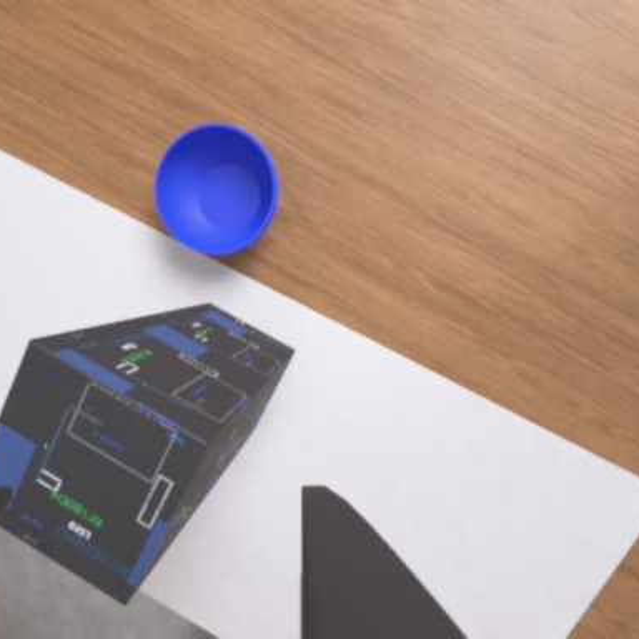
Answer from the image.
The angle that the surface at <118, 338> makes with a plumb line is 0 deg.
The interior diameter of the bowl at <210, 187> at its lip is 9.1 cm.
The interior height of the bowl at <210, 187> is 3.5 cm.
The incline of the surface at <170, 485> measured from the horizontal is 0 deg.
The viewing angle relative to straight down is 9 deg.
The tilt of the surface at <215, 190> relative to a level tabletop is 0 deg.
